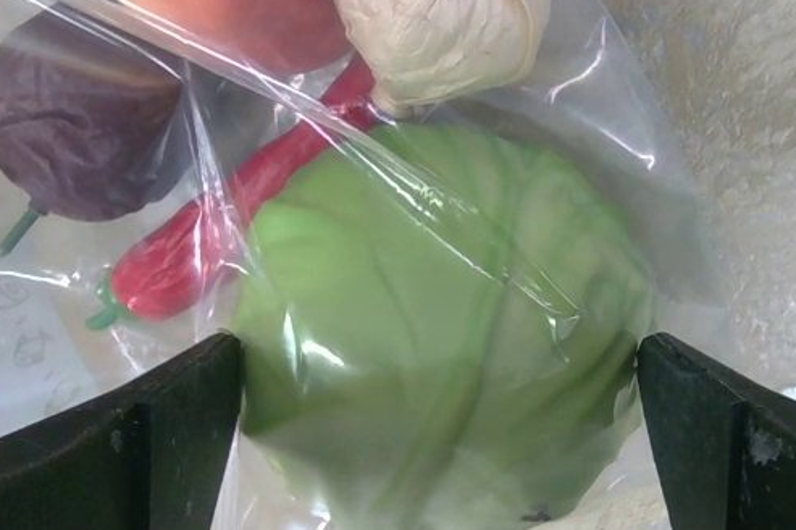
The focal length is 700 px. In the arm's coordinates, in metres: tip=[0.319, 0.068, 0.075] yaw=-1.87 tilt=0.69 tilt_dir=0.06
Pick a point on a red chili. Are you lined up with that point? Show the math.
Red chili: pixel (165, 272)
Spot straight below the gripper: (440, 348)
Gap right in the image ~ -0.098 m
Gap up in the image ~ 0.000 m
Image right, in the arm's axes = (cos(yaw), sin(yaw)) = (cos(-1.87), sin(-1.87)) = (-0.295, -0.956)
Image up, in the arm's axes = (-sin(yaw), cos(yaw)) = (0.956, -0.295)
Move = gap right * image right + gap up * image up = -0.098 * (-0.295, -0.956) + 0.000 * (0.956, -0.295) = (0.029, 0.094) m
Target = tip + move = (0.319, 0.068) + (0.029, 0.094) = (0.348, 0.162) m
Distance to move = sqrt(0.029**2 + 0.094**2) = 0.098 m
Lined up (within 0.02 m)? 0.098 >= 0.02, so no
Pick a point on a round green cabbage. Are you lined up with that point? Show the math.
Round green cabbage: pixel (446, 314)
Spot straight below the gripper: (440, 348)
Gap right in the image ~ 0.004 m
Gap up in the image ~ 0.011 m
Image right, in the arm's axes = (cos(yaw), sin(yaw)) = (cos(-1.87), sin(-1.87)) = (-0.295, -0.956)
Image up, in the arm's axes = (-sin(yaw), cos(yaw)) = (0.956, -0.295)
Move = gap right * image right + gap up * image up = 0.004 * (-0.295, -0.956) + 0.011 * (0.956, -0.295) = (0.009, -0.007) m
Target = tip + move = (0.319, 0.068) + (0.009, -0.007) = (0.328, 0.061) m
Distance to move = sqrt(0.009**2 + (-0.007)**2) = 0.011 m
Lined up (within 0.02 m)? 0.011 < 0.02, so yes
